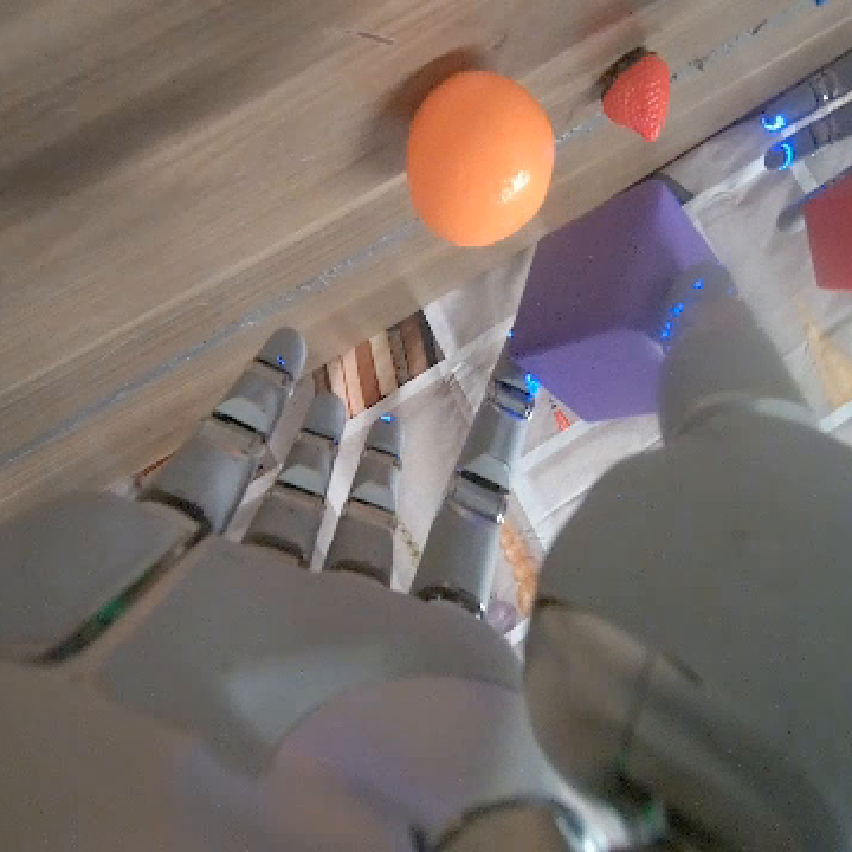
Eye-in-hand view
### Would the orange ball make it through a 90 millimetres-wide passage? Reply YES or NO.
YES

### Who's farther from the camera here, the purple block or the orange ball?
orange ball

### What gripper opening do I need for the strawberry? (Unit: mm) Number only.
39

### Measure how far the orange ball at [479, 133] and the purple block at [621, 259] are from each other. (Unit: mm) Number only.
143

